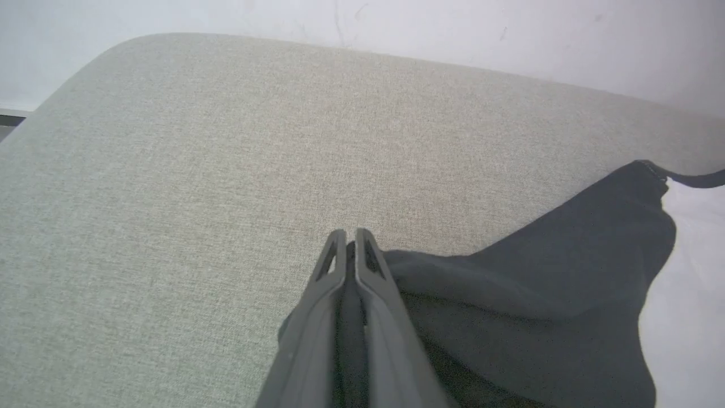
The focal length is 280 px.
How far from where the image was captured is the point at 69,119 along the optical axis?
237mm

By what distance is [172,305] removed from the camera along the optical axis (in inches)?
6.20

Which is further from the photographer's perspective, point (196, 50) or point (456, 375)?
point (196, 50)

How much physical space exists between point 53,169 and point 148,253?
123mm

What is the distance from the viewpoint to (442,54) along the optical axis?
467mm

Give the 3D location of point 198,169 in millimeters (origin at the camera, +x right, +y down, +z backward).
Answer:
(-120, -21, -208)

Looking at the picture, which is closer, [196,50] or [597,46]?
[196,50]

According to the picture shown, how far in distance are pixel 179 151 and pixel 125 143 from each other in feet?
0.156

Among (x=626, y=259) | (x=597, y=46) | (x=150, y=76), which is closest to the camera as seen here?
(x=626, y=259)

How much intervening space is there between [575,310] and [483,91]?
22.1 centimetres

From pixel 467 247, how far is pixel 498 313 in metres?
0.041

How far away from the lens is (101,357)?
143 millimetres

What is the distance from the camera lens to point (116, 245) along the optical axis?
0.567 feet

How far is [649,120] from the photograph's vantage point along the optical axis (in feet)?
0.936

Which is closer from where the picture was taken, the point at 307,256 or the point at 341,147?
the point at 307,256

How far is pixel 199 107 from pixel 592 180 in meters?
0.342

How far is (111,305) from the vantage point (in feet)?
0.511

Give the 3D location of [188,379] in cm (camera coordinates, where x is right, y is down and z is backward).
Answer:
(-8.9, 9.5, -14.2)

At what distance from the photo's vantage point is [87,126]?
9.10 inches

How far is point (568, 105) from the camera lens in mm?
288

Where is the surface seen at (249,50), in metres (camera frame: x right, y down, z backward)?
(-0.129, -0.174, -0.325)

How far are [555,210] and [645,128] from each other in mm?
193

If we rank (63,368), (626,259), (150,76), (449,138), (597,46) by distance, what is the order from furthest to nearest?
(597,46)
(150,76)
(449,138)
(626,259)
(63,368)
